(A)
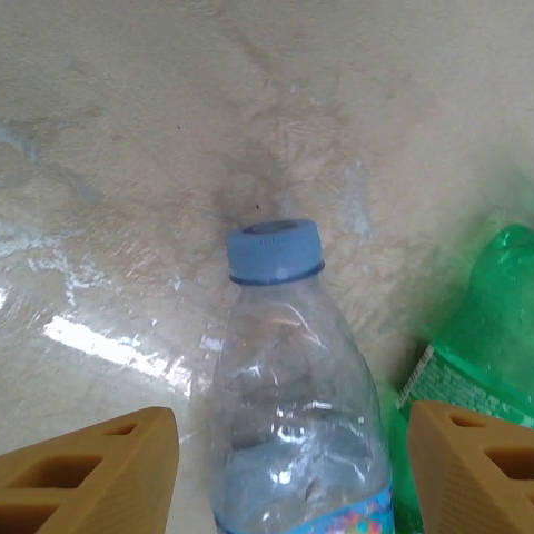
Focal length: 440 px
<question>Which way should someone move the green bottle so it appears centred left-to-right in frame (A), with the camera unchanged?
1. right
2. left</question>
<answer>2. left</answer>
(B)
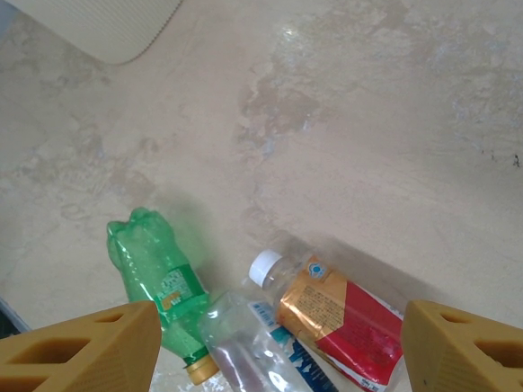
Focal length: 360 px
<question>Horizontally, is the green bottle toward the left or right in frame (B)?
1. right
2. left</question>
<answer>2. left</answer>
